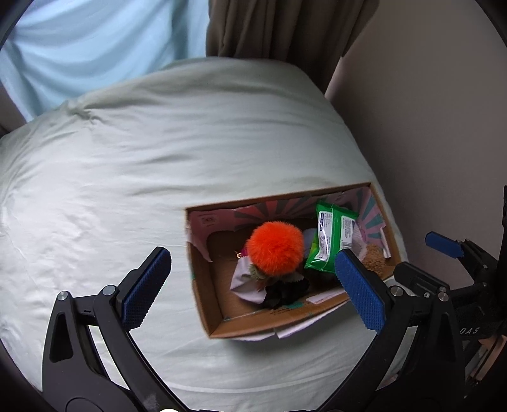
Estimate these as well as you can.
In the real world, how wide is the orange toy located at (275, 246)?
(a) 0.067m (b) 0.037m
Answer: (a)
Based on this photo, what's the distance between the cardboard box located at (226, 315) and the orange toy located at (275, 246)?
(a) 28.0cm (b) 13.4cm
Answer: (b)
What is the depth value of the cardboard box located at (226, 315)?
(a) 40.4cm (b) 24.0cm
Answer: (b)
